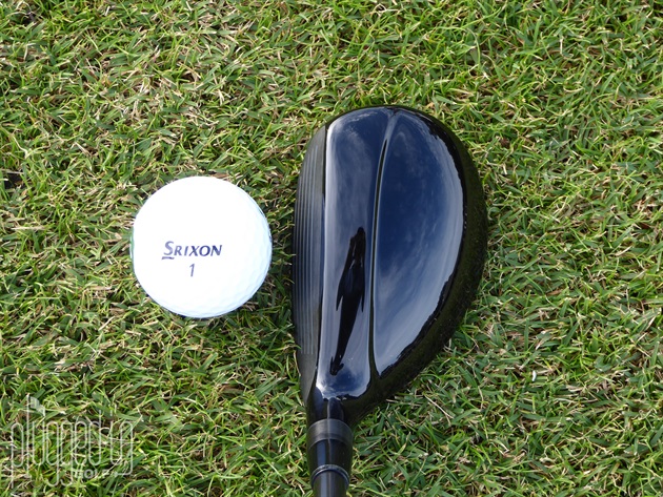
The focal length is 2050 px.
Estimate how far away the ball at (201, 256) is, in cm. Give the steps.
Edge pixels: (129, 249), (272, 249)
Real size ≈ 4.3 cm
Size in the image = 272 - 129 = 143 px
Distance = focal length × real size / size in the image = 2050 × 4.3 / 143 = 61.6 cm
